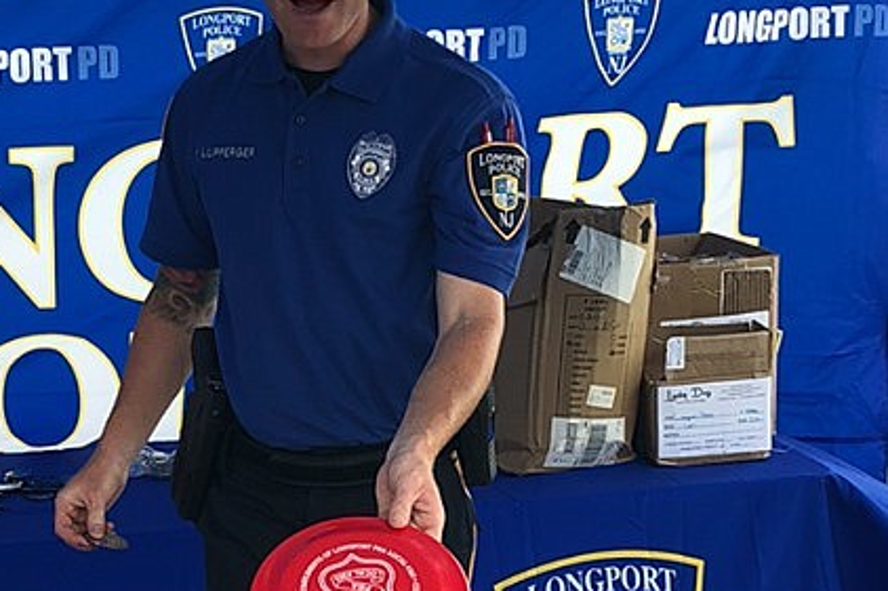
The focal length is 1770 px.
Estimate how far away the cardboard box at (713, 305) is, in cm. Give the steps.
Endpoints: (651, 300), (780, 300)
Physical span ~ 25.8 cm
Span in pixels = 780 - 651 = 129 px
Distance = focal length * physical span / span in pixels = 1770 * 25.8 / 129 = 354.0 cm
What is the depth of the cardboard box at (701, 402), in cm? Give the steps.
Endpoints: (710, 322), (709, 463)
Physical span ~ 28.3 cm
Span in pixels = sqrt((710 - 709)**2 + (463 - 322)**2) = 141 px
Distance = focal length * physical span / span in pixels = 1770 * 28.3 / 141 = 355.3 cm
